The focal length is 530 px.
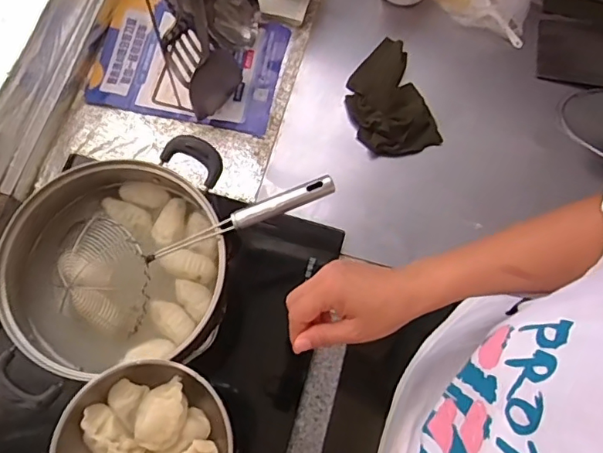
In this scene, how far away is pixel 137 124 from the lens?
0.788 m

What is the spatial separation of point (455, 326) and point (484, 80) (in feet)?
1.434

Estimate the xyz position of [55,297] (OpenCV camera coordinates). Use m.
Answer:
(-0.270, 0.077, 0.578)

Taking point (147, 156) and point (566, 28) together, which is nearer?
point (147, 156)

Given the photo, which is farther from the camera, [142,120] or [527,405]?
[142,120]

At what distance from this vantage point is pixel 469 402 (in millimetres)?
382

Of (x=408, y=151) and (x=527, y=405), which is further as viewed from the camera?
(x=408, y=151)

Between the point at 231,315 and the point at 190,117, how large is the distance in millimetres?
326

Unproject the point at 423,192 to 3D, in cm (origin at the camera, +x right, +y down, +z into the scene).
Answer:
(18.0, -5.1, 77.6)

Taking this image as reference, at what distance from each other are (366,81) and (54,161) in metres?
0.475

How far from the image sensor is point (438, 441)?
407mm

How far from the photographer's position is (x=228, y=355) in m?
0.862

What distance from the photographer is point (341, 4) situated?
0.879 m

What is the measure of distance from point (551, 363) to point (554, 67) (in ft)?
2.178

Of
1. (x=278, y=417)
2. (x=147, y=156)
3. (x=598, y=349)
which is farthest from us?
(x=278, y=417)

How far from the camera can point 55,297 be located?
22.76 inches

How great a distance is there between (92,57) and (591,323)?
762 millimetres

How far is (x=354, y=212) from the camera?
751 mm

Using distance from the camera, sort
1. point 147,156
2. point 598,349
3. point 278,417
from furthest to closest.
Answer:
point 278,417, point 147,156, point 598,349

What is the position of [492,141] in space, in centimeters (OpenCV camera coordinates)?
(29.1, -13.0, 80.5)

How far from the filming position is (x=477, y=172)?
0.787m

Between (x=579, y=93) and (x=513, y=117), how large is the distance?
4.45 inches

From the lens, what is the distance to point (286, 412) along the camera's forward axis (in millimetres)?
870
